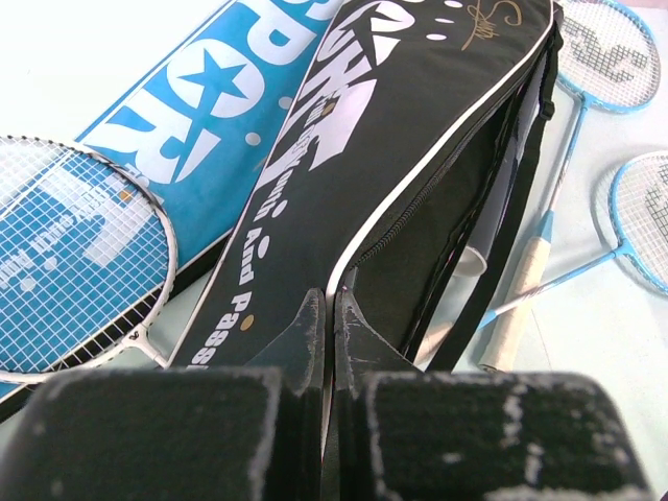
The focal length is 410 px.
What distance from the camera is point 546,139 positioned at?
1.728ft

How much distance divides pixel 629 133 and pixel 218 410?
69.7 centimetres

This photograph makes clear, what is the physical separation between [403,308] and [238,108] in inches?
10.91

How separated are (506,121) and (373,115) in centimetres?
28.9

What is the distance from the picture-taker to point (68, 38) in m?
0.437

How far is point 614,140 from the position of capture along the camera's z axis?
0.552 m

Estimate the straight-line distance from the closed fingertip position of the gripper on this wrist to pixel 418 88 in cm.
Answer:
14.4

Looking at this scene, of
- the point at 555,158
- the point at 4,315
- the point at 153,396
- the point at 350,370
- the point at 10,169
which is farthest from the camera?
the point at 555,158

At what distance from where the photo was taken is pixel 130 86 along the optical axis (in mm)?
427

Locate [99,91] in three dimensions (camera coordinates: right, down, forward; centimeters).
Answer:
(-24.7, -16.9, 42.0)

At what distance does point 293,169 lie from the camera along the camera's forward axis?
0.238m

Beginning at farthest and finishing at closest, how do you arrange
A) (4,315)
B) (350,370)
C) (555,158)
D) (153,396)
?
(555,158)
(4,315)
(350,370)
(153,396)

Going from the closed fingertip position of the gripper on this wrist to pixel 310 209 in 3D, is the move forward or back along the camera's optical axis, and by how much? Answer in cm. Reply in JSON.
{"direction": "forward", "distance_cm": 4.4}

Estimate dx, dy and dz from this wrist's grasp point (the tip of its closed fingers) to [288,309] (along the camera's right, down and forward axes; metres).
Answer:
(-0.018, 0.004, 0.012)

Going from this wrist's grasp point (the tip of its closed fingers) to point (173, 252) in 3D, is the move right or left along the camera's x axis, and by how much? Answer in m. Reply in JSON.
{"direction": "left", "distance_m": 0.148}

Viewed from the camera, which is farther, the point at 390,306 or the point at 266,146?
the point at 266,146

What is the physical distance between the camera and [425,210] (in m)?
0.392

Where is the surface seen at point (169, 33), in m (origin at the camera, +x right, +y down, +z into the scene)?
(-0.192, -0.252, 0.462)

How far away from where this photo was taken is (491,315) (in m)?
0.393

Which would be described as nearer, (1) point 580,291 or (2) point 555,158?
(1) point 580,291

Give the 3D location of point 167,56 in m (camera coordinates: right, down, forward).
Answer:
(-0.188, -0.218, 0.447)

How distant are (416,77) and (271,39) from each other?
0.311 m

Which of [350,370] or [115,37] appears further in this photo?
[115,37]

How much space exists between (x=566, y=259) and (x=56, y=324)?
0.521 meters

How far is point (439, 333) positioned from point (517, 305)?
102 mm

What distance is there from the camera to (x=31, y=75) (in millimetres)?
413

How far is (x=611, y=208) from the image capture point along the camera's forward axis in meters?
0.487
